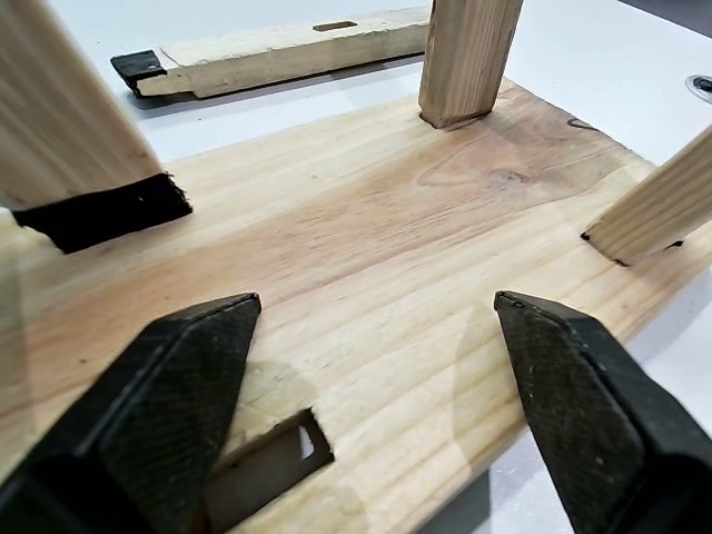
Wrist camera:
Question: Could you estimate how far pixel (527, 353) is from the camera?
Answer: 82 mm

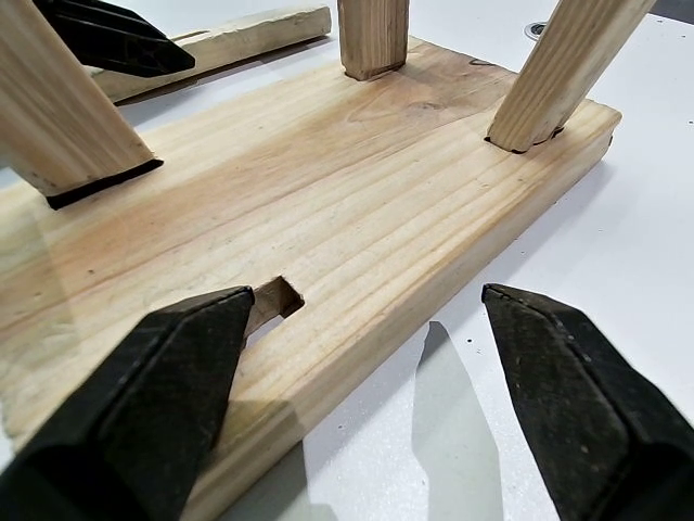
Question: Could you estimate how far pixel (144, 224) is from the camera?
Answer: 132 mm

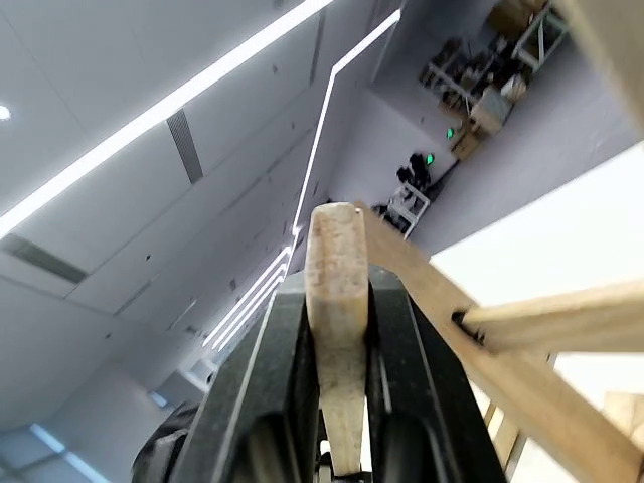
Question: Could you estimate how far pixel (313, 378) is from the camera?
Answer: 74 mm

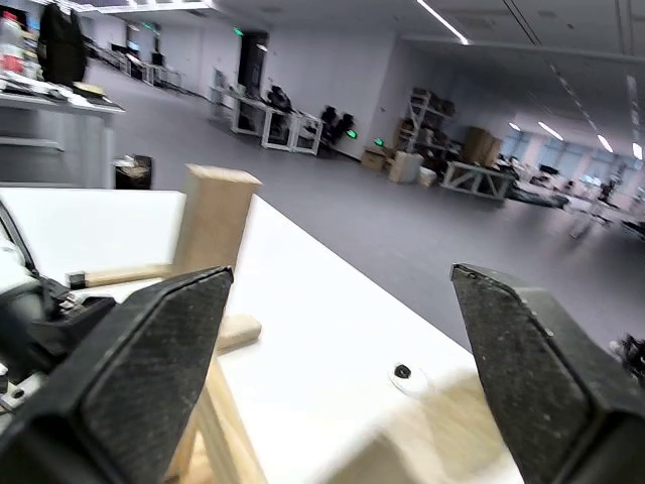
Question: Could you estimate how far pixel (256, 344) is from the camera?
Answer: 387 mm

